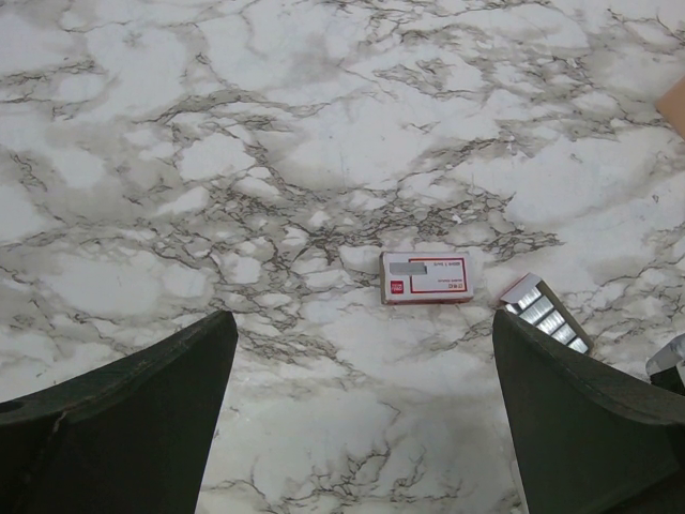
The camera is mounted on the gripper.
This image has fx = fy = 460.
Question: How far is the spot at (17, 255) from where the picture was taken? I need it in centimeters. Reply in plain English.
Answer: The spot at (17, 255) has a depth from the camera of 35.5 centimeters.

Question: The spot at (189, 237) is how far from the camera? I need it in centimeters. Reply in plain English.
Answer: The estimated depth of the spot at (189, 237) from the camera is 36.3 centimeters.

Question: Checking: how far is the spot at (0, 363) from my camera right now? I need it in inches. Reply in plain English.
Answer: In camera coordinates, the spot at (0, 363) has a depth of 13.1 inches.

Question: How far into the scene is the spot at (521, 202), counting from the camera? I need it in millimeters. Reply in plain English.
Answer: From the viewpoint of this photo, the spot at (521, 202) is 380 millimeters away.

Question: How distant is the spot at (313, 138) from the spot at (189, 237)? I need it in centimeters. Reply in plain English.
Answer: The Euclidean distance from the spot at (189, 237) to the spot at (313, 138) measures 12.6 centimeters.

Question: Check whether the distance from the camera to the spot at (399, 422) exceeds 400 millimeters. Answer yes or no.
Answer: no

